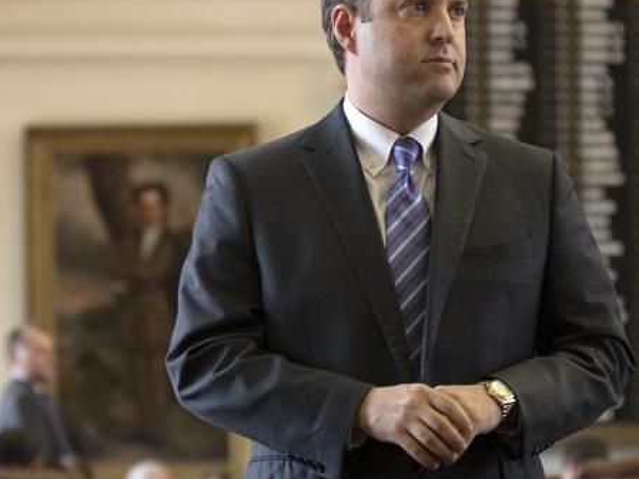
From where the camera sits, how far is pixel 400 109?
558cm

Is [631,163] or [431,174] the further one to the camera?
[631,163]

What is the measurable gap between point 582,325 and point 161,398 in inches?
528

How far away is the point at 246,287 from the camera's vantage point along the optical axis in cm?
538

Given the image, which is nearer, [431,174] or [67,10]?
[431,174]

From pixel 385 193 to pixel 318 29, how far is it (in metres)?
13.2

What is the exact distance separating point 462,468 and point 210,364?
43 cm

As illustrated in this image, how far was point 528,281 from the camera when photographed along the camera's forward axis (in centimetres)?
546

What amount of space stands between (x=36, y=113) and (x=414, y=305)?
13.8 metres

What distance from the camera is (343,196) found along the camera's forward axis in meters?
5.46

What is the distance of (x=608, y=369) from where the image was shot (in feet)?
18.0

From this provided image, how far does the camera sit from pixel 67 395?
18.8 metres

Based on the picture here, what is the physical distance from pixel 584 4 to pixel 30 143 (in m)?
3.23

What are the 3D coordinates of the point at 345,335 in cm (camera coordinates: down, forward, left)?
(15, 529, -4)

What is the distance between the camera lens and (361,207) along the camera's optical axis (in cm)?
543

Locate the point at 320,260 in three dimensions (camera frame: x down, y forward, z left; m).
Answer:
(0.03, 5.35, 0.00)

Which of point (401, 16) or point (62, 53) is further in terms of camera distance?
point (62, 53)

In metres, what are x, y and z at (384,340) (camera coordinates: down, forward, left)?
(0.16, 5.30, -0.10)

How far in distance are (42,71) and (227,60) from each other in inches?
42.2

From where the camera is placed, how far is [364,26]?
5.73 meters

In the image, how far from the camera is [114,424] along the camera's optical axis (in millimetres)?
18806
